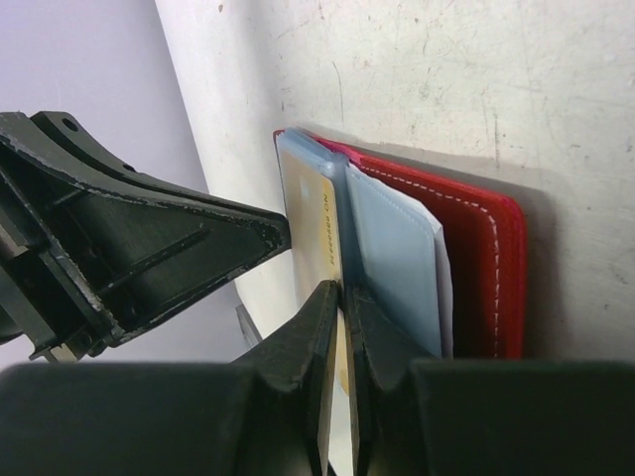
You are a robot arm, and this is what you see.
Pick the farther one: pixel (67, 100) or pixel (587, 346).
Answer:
Pixel (67, 100).
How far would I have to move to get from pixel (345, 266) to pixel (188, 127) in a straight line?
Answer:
Approximately 60.5cm.
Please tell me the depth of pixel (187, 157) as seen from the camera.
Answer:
Approximately 69.2cm.
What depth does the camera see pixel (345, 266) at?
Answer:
Approximately 13.9cm.
